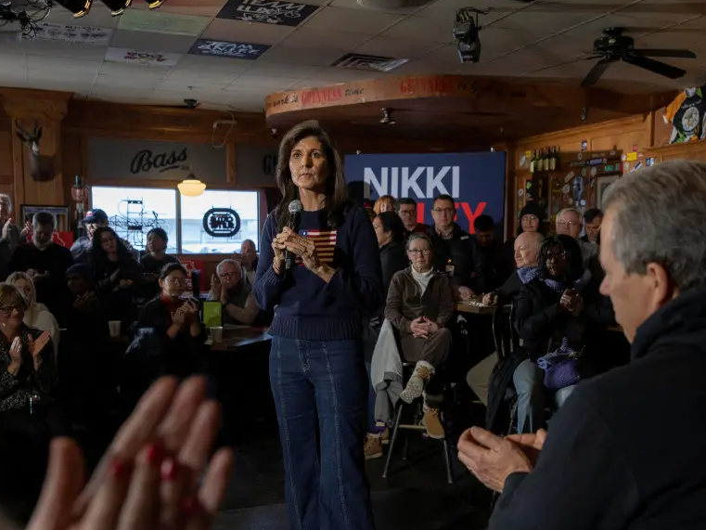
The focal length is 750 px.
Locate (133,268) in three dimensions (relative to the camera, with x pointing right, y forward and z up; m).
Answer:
(-1.65, 5.80, -0.03)

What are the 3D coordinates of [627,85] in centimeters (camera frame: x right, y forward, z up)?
(288, 784, 188)

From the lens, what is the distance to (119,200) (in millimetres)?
10333

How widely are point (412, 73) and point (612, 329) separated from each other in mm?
4577

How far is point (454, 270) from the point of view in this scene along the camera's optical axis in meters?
6.23

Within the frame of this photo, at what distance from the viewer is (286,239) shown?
2.29 meters

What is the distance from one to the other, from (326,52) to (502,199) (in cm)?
255

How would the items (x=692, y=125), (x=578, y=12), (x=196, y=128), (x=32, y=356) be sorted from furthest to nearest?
(x=196, y=128), (x=692, y=125), (x=578, y=12), (x=32, y=356)

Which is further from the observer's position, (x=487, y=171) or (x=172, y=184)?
(x=172, y=184)

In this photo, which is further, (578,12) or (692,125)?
(692,125)

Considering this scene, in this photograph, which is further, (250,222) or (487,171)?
(250,222)

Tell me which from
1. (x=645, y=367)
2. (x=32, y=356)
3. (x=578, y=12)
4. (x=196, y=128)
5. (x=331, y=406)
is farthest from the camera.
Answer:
(x=196, y=128)

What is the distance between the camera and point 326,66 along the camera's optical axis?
7.54 meters

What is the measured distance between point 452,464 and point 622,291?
302 cm

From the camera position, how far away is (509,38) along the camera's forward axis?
6.28 metres

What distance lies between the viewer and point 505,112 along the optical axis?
8472 mm

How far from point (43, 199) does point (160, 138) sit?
1.70m

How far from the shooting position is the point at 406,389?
4088mm

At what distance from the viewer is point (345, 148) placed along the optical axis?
437 inches

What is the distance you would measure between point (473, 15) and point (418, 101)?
2.53 meters

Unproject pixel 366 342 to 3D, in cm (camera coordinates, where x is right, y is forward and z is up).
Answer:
(9, 480, -49)

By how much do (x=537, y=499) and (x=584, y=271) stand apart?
331 centimetres

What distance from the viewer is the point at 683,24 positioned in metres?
5.69
